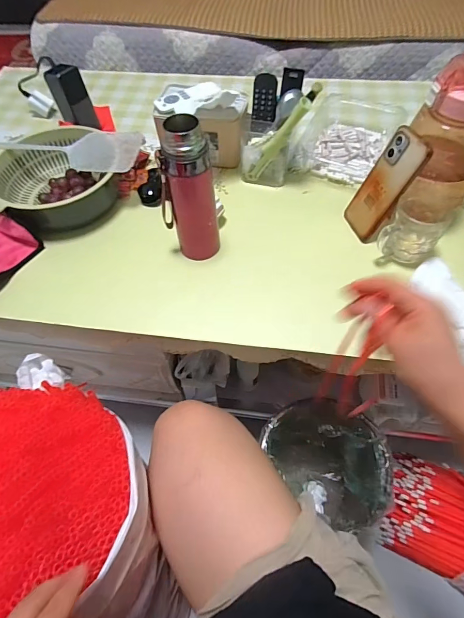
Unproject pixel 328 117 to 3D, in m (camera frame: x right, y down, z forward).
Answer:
(0.211, -0.415, 0.792)

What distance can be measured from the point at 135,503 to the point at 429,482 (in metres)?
0.687

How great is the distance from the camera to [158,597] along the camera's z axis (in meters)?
0.547

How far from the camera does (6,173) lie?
0.676 metres

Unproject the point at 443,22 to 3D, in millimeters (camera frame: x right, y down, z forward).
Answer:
(788, -1070, 1360)

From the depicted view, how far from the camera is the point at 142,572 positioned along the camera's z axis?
0.463m

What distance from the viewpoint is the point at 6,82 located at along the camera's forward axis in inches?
39.80

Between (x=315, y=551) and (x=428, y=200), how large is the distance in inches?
20.42

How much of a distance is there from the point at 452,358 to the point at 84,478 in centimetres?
39.8

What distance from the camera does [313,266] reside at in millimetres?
619

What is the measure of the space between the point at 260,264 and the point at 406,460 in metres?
0.607

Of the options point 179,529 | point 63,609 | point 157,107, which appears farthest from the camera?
point 157,107

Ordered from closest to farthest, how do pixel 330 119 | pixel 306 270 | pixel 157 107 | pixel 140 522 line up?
pixel 140 522 < pixel 306 270 < pixel 157 107 < pixel 330 119

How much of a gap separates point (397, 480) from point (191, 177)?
31.20 inches

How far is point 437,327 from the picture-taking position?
31.2cm

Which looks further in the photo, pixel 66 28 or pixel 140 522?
pixel 66 28

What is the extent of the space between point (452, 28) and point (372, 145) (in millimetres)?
1059

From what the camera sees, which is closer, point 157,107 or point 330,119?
point 157,107

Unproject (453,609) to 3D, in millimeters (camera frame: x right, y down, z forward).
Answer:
(482, 653, 790)

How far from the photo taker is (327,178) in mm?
706

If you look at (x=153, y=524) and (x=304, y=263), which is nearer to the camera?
(x=153, y=524)

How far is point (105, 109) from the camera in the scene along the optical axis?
0.882 meters

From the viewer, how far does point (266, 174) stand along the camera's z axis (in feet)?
2.282
